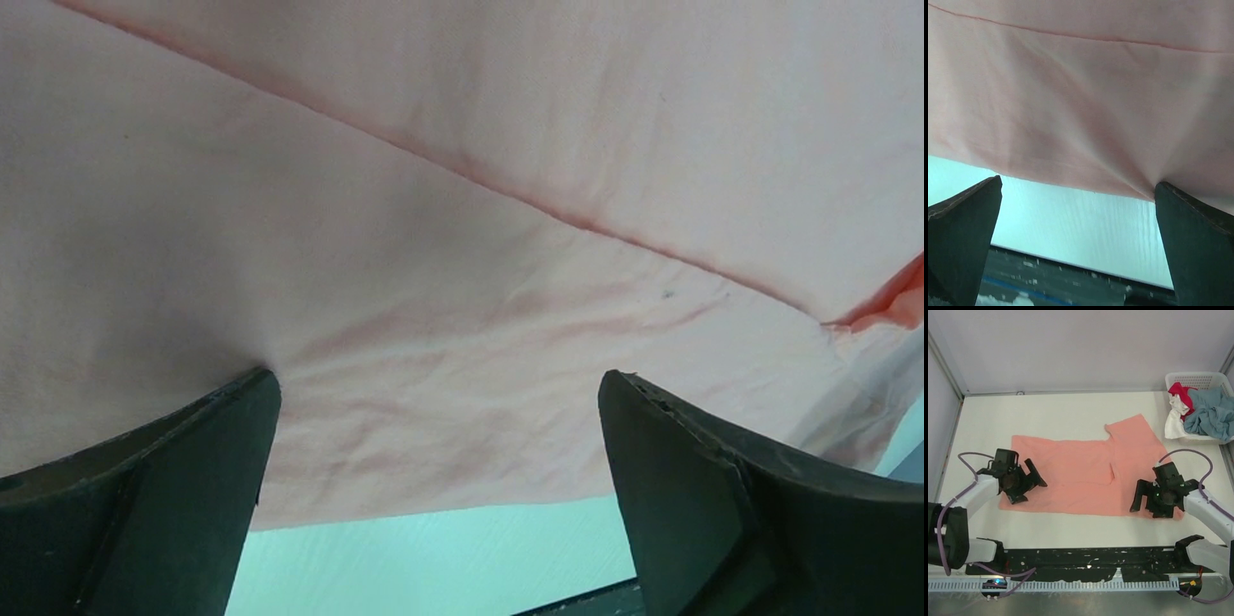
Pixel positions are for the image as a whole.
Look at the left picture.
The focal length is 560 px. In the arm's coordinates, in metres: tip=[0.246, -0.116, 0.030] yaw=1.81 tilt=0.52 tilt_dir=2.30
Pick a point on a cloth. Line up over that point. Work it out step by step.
Cloth: at (449, 257)
Spot straight below the gripper: (412, 336)
Gap right in the picture ≈ 0.011 m
Gap up in the picture ≈ 0.024 m
Picture right, in the arm's axes = (cos(yaw), sin(yaw)) = (cos(1.81), sin(1.81)) = (-0.237, 0.972)
Picture up, in the arm's axes = (-sin(yaw), cos(yaw)) = (-0.972, -0.237)
Move = gap right * picture right + gap up * picture up = 0.011 * (-0.237, 0.972) + 0.024 * (-0.972, -0.237) = (-0.026, 0.005) m
Goal = tip + move = (0.246, -0.116) + (-0.026, 0.005) = (0.220, -0.111) m
Length of the move = sqrt((-0.026)^2 + 0.005^2) = 0.026 m
Lined up before the move (within 0.02 m)? 0.026 >= 0.02, so no
